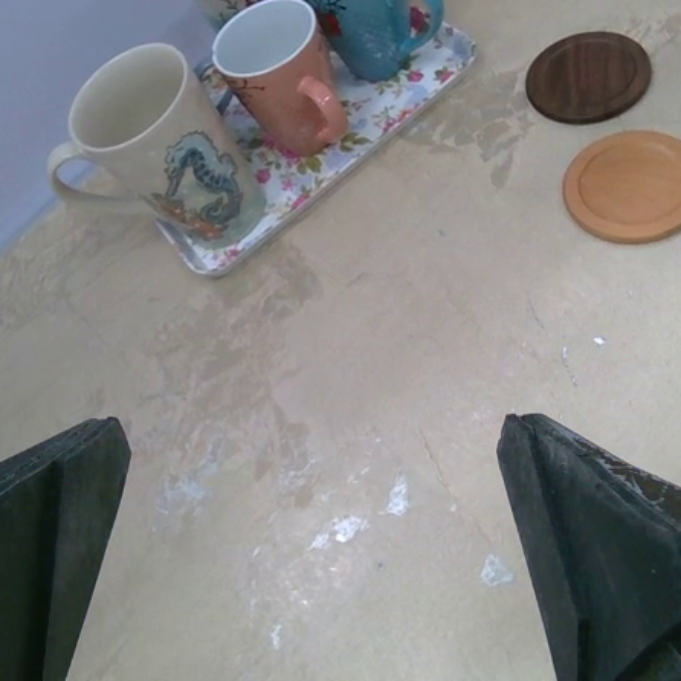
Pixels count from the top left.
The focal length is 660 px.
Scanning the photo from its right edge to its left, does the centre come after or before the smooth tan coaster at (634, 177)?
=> after
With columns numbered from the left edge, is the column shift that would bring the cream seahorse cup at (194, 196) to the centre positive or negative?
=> positive
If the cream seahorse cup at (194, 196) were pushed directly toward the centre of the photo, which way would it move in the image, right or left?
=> right
